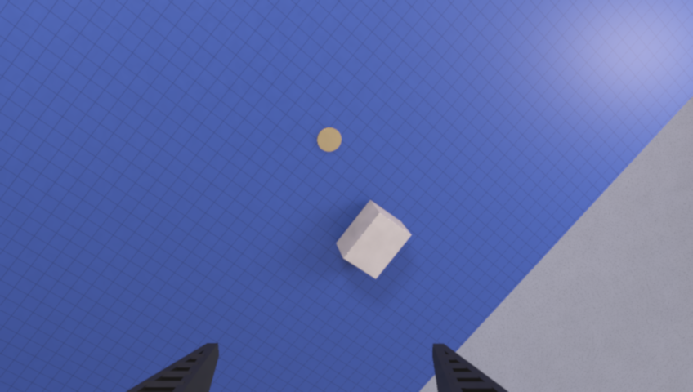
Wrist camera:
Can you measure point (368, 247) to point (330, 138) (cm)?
about 10 cm
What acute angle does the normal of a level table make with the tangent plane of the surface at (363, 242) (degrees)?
about 89°
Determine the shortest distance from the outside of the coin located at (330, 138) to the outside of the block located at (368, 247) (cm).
about 6 cm
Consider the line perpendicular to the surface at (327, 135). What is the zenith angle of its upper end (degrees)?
about 0°
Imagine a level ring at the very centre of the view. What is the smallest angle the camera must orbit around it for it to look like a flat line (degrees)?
about 67°
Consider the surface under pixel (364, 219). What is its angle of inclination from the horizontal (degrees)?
about 90°
